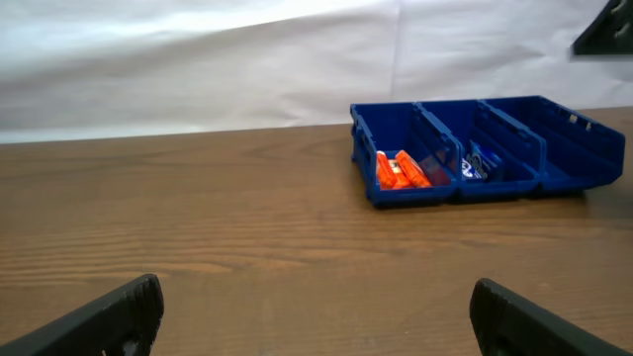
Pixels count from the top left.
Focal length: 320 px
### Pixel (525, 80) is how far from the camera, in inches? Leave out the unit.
23.8

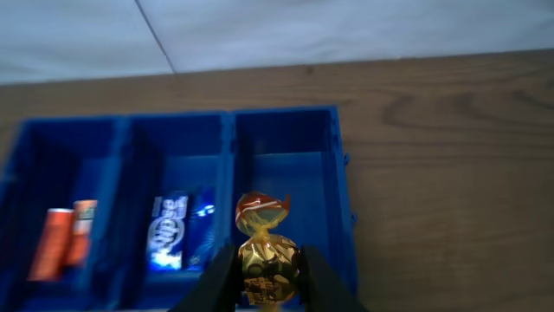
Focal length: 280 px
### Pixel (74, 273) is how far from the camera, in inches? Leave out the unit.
10.6

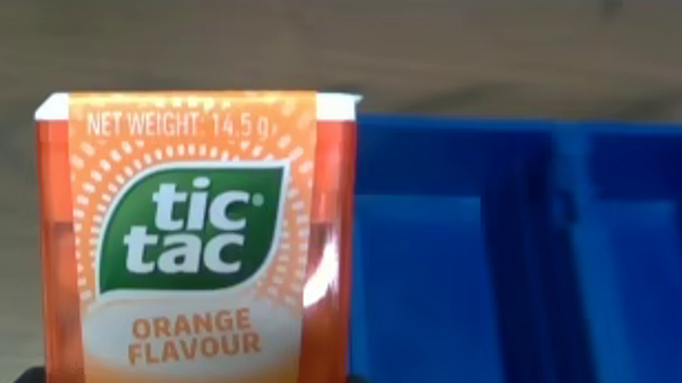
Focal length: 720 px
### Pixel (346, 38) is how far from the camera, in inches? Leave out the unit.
16.3

